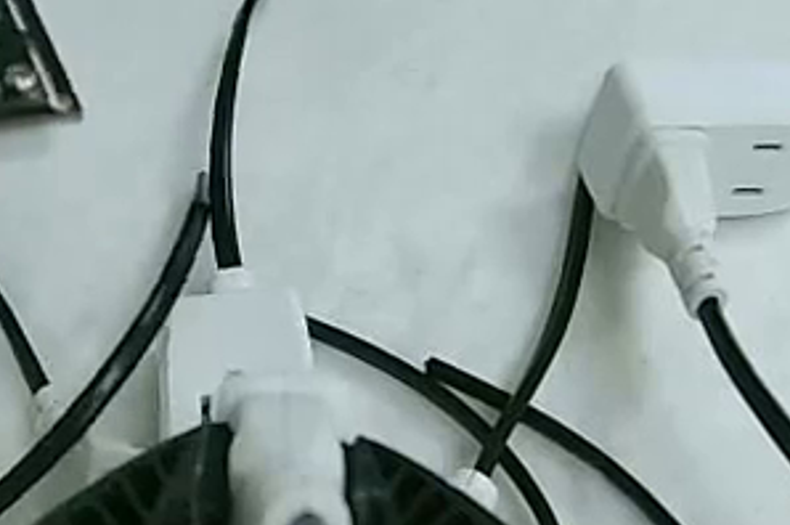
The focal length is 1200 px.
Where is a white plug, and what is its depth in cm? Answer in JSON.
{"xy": [693, 144], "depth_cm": 23.4}
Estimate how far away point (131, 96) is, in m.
0.315
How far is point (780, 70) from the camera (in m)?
0.245
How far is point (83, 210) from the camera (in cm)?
29.0
